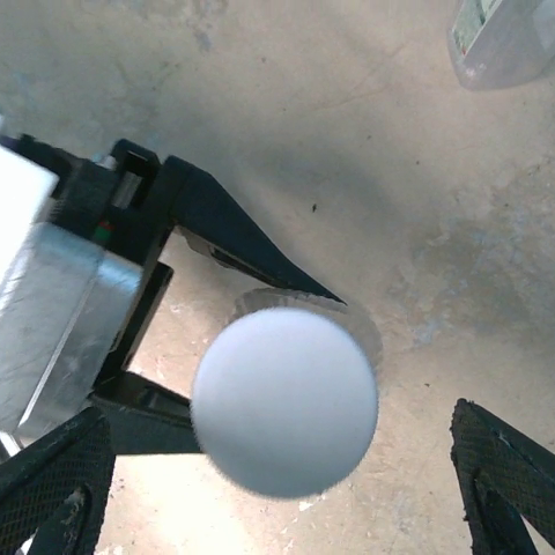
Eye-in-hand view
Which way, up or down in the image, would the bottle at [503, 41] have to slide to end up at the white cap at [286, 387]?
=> down
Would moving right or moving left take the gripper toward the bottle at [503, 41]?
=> right
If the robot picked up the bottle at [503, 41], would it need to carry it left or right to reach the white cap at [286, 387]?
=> left
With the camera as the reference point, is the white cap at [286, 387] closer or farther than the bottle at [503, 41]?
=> closer
